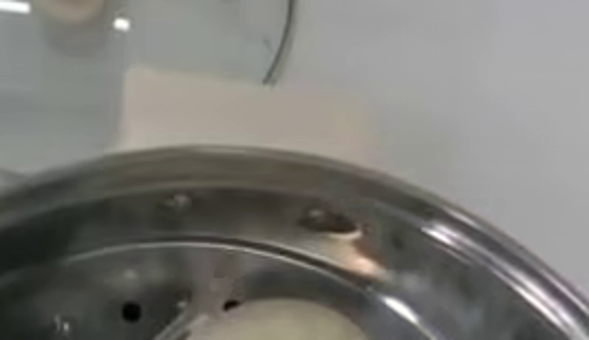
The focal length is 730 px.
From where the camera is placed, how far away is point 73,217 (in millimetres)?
194

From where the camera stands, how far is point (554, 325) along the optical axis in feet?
0.702

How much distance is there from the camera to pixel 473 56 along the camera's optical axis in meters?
0.513

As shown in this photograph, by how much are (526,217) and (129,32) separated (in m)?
0.274

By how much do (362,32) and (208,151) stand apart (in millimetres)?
317

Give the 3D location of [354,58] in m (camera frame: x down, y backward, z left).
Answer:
(-0.070, -0.481, -0.037)

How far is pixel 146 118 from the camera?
0.213 m

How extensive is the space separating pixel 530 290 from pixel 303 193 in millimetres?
73

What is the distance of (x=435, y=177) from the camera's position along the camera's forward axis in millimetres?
468

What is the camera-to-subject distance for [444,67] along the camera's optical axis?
1.646 ft

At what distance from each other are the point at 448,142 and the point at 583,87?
0.123 m

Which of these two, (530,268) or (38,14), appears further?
(38,14)

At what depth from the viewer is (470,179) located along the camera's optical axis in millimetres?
476

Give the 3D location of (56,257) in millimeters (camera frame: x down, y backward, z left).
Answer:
(28, -229, 77)

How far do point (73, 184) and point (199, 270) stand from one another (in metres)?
0.074

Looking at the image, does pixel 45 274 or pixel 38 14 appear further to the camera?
pixel 38 14

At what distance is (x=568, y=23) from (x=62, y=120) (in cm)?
36.4

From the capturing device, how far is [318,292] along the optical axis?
24.2cm

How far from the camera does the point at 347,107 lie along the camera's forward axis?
234mm

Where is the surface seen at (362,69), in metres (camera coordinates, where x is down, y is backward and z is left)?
(-0.062, -0.480, -0.043)
